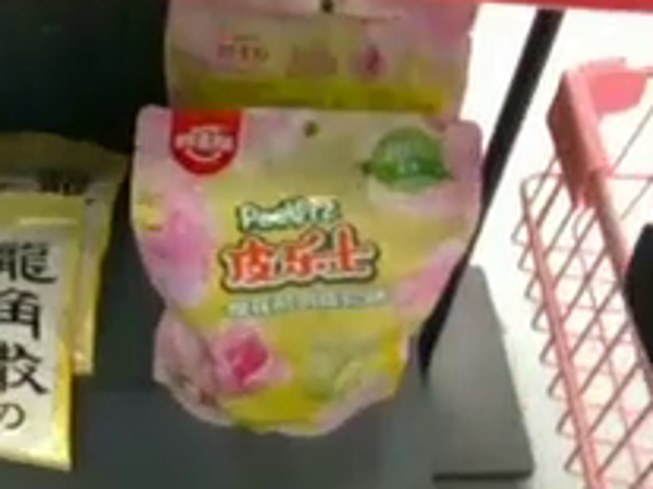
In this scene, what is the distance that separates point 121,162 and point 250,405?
21.7 cm

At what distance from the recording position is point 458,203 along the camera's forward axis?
20.60 inches

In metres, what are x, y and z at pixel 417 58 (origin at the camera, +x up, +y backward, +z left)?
(0.102, -0.593, -0.047)

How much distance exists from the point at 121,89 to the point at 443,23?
224 mm

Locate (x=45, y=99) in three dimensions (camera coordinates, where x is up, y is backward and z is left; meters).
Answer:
(0.100, -0.694, 0.193)

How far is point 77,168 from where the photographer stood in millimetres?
693

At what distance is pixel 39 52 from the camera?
26.15 inches

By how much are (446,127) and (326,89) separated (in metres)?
0.09

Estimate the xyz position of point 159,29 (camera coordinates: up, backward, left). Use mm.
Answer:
(137, -660, 108)

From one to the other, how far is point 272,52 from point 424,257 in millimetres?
142

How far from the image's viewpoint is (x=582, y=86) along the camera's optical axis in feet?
1.72

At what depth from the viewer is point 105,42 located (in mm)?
660

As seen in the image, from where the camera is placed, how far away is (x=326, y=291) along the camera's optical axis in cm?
53.8

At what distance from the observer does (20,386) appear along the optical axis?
0.58m

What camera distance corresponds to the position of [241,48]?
1.869 ft

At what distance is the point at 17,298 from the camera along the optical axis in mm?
606
